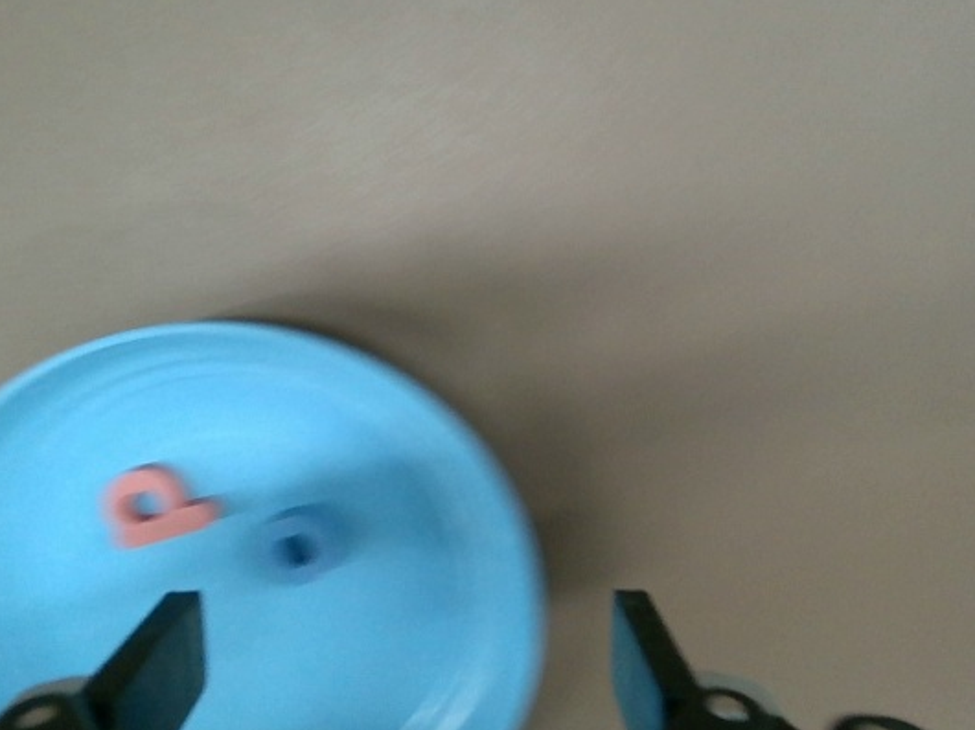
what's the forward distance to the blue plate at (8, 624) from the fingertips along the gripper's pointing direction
0.061 m more.

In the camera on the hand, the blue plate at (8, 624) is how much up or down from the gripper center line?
Looks like 0.036 m down.

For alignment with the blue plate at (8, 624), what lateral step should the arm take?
Probably 0.134 m left.

